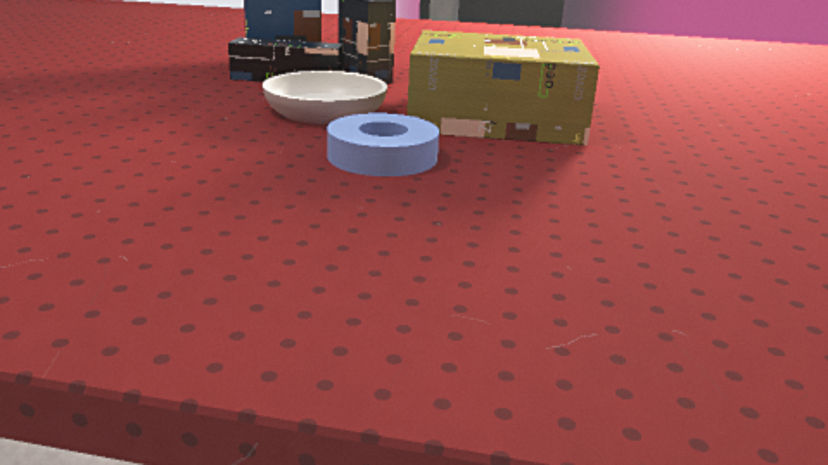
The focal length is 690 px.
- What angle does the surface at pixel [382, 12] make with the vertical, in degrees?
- 0 degrees
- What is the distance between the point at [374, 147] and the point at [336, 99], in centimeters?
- 9.9 centimetres
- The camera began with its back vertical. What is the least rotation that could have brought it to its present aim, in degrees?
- 26 degrees
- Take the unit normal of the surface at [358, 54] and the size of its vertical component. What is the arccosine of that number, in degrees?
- 90 degrees
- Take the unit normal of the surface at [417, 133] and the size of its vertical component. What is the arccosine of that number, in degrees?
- 0 degrees
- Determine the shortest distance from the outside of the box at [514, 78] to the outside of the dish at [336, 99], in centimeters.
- 2.0 centimetres
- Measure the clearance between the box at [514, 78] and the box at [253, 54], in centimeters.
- 7.6 centimetres
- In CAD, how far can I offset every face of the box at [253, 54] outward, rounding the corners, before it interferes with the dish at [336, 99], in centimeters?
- 3.3 centimetres
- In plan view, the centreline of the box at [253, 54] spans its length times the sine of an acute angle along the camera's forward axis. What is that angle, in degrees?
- 6 degrees
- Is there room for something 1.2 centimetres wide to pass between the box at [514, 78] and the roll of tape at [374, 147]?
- yes
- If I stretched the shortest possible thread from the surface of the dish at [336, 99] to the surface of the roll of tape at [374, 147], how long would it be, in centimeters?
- 2.8 centimetres
